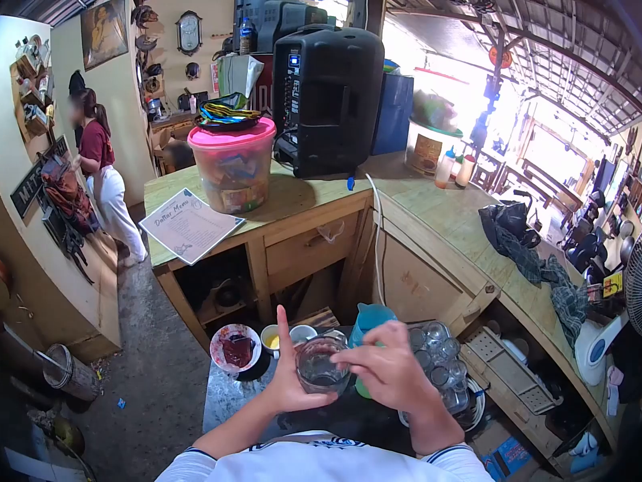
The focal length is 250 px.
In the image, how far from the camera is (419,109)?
0.881 meters

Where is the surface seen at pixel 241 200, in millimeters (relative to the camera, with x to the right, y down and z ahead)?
(-231, -118, 693)

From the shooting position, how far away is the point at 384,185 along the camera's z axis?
91.1 cm

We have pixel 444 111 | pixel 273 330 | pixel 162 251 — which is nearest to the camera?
pixel 162 251

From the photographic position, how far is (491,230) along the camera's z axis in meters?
0.735

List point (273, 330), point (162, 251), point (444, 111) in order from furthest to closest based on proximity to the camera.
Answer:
point (444, 111)
point (273, 330)
point (162, 251)

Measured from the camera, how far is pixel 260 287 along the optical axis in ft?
2.846

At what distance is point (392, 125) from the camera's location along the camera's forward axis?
116.4cm

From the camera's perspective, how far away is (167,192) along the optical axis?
784mm

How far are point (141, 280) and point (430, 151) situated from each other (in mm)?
2284

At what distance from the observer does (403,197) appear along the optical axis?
0.870 meters

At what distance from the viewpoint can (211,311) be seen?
823mm

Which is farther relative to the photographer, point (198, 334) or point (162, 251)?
point (198, 334)

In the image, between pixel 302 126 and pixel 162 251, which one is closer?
pixel 162 251

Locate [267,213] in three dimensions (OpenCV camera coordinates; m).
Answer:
(-0.161, -0.084, 0.734)

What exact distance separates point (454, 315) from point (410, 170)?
0.645 metres

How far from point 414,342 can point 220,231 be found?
0.651 m

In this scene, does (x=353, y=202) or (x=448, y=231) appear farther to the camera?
(x=353, y=202)

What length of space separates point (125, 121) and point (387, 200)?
112.49 inches

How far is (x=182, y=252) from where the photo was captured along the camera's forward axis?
1.913 ft

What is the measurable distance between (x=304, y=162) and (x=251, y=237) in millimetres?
341

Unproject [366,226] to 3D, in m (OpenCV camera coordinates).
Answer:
(0.189, -0.059, 1.015)

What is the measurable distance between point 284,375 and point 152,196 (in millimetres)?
819
